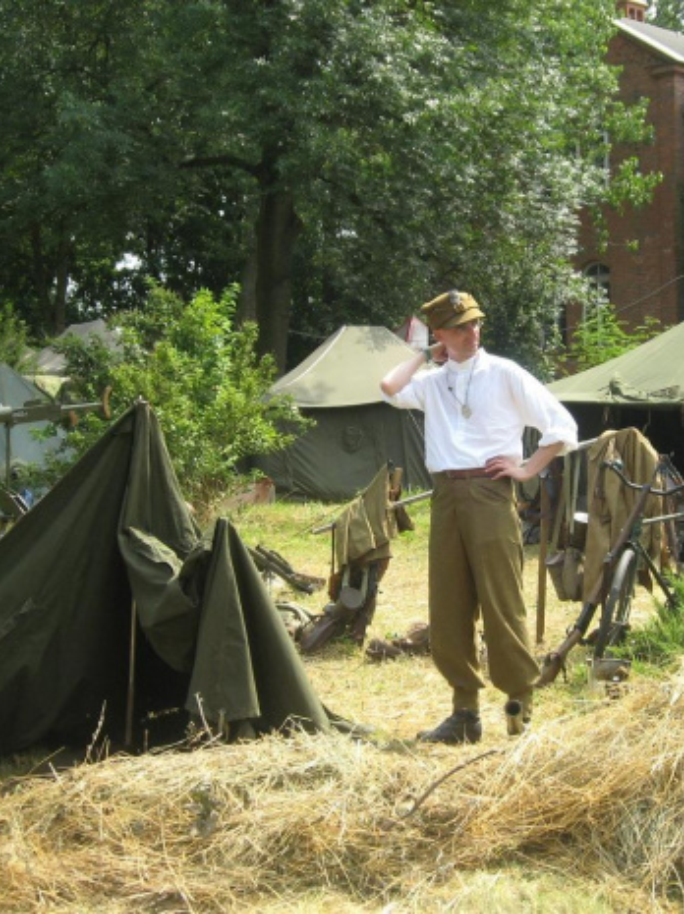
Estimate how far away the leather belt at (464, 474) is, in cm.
559.8
